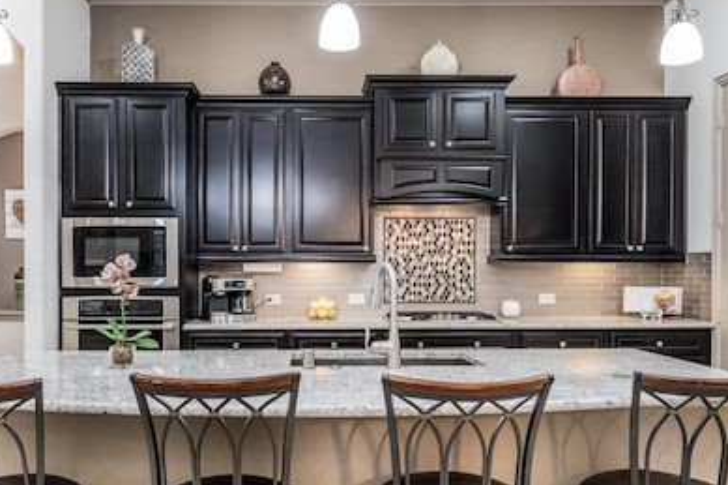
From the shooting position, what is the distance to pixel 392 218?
207 inches

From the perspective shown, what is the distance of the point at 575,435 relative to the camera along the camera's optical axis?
244 centimetres

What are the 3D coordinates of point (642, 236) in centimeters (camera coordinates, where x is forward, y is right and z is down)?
(513, 197, -3)

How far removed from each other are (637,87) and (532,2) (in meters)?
1.02

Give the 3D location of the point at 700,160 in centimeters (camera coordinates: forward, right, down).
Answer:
(506, 231, -56)

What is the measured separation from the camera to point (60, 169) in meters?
4.45

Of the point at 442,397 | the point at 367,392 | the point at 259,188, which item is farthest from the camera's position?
the point at 259,188

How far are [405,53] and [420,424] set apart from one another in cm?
402

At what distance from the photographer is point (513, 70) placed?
5475 mm

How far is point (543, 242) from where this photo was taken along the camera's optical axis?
506 cm

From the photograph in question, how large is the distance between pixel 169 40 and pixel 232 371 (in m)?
3.52

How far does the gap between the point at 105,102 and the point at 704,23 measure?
13.4ft

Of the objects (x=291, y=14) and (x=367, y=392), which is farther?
(x=291, y=14)

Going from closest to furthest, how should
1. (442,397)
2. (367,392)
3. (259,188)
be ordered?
(442,397) < (367,392) < (259,188)

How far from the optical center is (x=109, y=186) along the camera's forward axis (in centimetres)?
447

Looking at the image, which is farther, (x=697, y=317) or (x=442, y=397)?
(x=697, y=317)

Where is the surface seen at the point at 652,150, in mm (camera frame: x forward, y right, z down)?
(5153, 2023, -637)

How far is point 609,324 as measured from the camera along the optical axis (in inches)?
187

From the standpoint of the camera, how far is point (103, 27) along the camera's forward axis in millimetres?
5236

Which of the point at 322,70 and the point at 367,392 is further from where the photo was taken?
the point at 322,70

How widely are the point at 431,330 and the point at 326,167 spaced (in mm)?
1323

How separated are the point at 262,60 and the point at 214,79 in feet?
1.28

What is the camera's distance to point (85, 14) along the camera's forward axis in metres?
5.13
